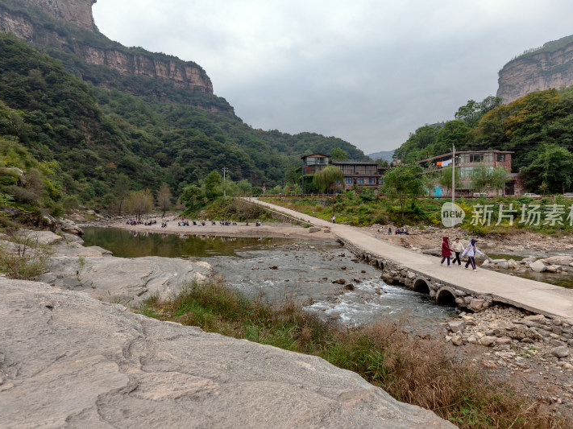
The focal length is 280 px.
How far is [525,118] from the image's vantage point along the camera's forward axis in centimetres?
4883

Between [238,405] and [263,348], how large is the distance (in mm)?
1380

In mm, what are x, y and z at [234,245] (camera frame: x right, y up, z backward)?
(-4780, -2850, -25986)

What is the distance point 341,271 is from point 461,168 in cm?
4504

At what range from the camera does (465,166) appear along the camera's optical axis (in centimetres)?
4791

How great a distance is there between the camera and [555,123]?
4505cm

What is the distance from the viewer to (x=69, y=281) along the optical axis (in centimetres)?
862

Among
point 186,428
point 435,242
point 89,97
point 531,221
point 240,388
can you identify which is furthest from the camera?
point 89,97

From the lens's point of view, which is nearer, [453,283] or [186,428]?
[186,428]

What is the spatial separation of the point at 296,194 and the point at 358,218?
22593mm

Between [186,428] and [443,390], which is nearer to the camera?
[186,428]

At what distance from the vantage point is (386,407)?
7.61 ft

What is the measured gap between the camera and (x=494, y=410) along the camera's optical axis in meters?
3.41

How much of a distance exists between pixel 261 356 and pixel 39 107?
89.0 m

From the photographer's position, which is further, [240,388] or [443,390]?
[443,390]

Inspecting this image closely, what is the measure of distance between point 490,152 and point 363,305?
5124 centimetres

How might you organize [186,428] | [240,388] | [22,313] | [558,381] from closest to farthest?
[186,428]
[240,388]
[22,313]
[558,381]

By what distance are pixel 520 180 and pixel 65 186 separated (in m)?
83.6

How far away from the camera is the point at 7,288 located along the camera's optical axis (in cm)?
415

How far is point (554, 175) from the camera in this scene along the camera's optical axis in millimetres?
39928

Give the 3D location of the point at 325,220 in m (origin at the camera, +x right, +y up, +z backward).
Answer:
(5.18, -0.85, -35.69)

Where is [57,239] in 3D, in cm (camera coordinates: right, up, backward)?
(-1303, -144, -1646)

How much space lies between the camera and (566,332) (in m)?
6.02
